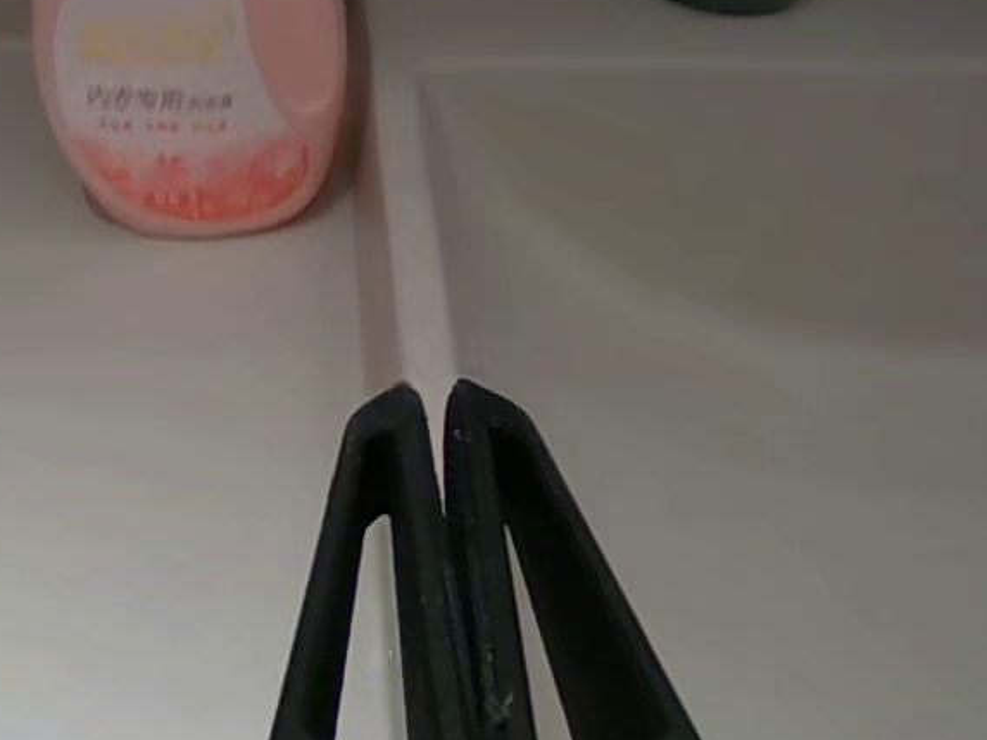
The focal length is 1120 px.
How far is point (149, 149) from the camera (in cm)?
43.7
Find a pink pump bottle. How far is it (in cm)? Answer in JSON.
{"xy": [190, 37], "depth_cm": 40.3}
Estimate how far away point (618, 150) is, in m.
0.481
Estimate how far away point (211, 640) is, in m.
0.354
